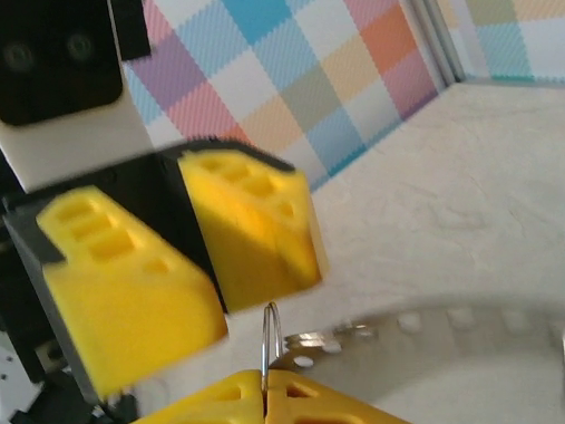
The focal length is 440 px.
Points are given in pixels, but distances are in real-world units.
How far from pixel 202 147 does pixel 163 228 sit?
0.033 meters

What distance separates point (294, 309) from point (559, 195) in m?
0.316

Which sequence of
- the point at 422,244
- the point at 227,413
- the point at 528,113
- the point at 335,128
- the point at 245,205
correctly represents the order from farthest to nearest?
the point at 335,128 > the point at 528,113 > the point at 422,244 > the point at 245,205 > the point at 227,413

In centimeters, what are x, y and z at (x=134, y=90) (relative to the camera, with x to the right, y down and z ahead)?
(-23.0, -18.7, 67.5)

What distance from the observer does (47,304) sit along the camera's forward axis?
104mm

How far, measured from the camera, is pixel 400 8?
2.576ft

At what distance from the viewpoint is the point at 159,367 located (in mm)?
92

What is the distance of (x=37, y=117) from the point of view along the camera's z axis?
0.136m

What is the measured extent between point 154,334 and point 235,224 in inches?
1.77

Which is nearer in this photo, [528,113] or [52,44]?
[52,44]

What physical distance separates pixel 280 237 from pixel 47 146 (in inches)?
3.49

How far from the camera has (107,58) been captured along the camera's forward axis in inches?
5.58

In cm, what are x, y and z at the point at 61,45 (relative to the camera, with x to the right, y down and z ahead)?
(-6.7, -5.1, 13.1)

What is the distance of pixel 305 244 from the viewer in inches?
4.13

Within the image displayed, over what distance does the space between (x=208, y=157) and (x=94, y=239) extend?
54 millimetres

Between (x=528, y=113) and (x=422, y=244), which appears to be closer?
(x=422, y=244)

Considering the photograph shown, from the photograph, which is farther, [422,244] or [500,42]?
[500,42]

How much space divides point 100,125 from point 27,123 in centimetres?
2.4

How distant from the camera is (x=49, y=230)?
10.9 cm

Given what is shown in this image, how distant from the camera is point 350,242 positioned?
59.7 centimetres

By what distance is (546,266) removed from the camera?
0.410m

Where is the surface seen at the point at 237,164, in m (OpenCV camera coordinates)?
(-0.015, -0.015, 0.142)

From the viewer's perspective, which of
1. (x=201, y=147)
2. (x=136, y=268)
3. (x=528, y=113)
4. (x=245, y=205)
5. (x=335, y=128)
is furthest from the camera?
(x=335, y=128)
